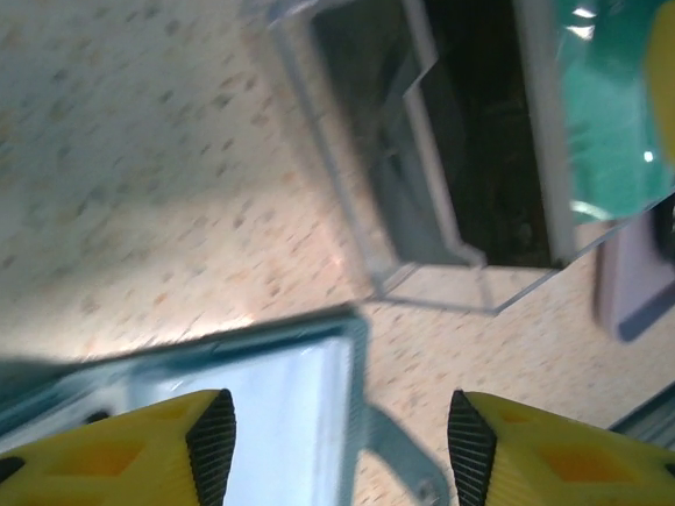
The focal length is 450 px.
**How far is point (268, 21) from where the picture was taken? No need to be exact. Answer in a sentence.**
Measured from the camera, point (268, 21) is 5 in away.

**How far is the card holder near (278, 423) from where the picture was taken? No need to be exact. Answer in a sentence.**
Measured from the camera, the card holder near (278, 423) is 6 in away.

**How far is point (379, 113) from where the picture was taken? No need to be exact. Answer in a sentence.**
Measured from the camera, point (379, 113) is 5 in away.

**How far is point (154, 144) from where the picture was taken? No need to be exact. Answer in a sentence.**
Measured from the camera, point (154, 144) is 5 in away.

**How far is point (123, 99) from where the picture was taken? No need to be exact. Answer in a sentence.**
Measured from the camera, point (123, 99) is 4 in away.

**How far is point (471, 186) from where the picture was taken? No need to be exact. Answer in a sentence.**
Measured from the camera, point (471, 186) is 5 in away.

